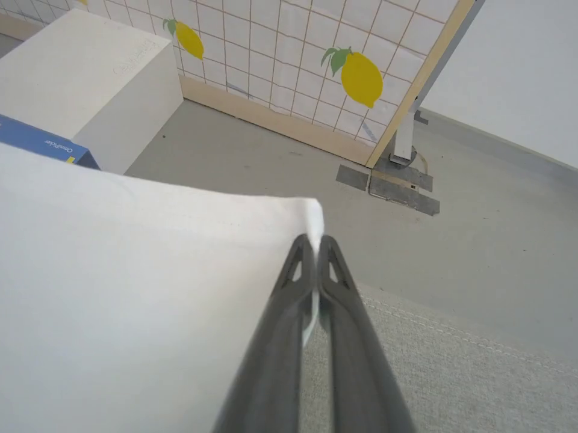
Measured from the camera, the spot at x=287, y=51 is 52.7 centimeters away.
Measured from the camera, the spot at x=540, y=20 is 48.9 centimeters away.
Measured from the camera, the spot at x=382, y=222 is 63.6 centimeters away.
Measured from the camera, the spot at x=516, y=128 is 66.9 centimeters away.
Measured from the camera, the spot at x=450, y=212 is 67.6 centimeters away.
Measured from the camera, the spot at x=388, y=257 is 59.8 centimeters away.
